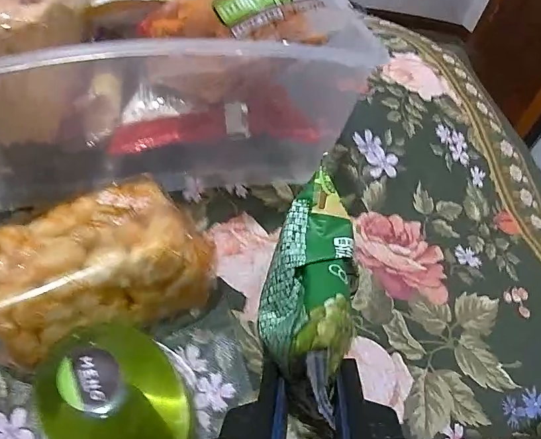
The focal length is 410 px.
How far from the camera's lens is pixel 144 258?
0.386 ft

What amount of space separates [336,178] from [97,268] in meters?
0.13

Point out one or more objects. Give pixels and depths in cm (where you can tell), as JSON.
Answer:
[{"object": "clear plastic storage box", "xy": [113, 61]}, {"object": "round lime-green jelly cup", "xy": [113, 398], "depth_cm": 8.4}, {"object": "floral green tablecloth", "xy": [445, 213], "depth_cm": 20.2}, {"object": "green crinkled pea-snack packet", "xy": [308, 279], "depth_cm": 10.5}]

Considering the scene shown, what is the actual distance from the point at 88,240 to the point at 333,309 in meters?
0.08

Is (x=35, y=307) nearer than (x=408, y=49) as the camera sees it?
Yes

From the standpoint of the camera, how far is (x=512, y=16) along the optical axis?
161.8 centimetres

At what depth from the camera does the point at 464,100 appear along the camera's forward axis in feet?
0.83

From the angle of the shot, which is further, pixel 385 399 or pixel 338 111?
pixel 338 111

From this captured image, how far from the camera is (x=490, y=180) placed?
0.748 ft

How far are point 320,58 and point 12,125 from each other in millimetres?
108

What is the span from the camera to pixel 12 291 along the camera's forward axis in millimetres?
100

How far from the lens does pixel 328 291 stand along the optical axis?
0.10 meters

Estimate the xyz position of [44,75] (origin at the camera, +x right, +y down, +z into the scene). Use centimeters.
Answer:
(-7.1, -4.7, 10.8)

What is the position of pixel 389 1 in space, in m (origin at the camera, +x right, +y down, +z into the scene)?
(0.552, -1.108, 1.766)

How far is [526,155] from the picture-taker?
0.823 feet

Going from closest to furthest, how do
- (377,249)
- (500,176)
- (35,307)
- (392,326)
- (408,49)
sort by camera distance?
(35,307)
(392,326)
(377,249)
(500,176)
(408,49)

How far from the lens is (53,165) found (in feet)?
0.47

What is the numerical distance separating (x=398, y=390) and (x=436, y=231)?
91 mm
